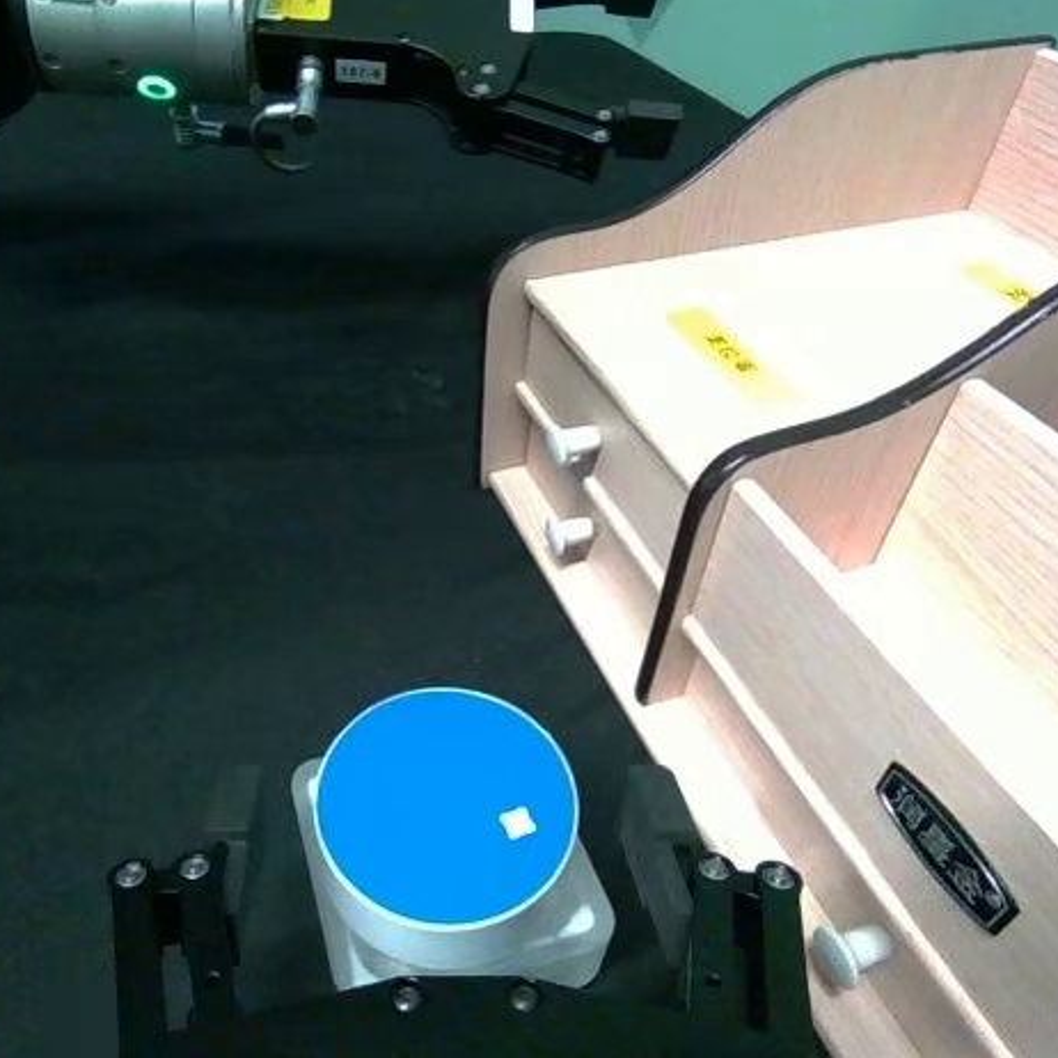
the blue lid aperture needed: 5.1 centimetres
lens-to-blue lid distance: 18.0 centimetres
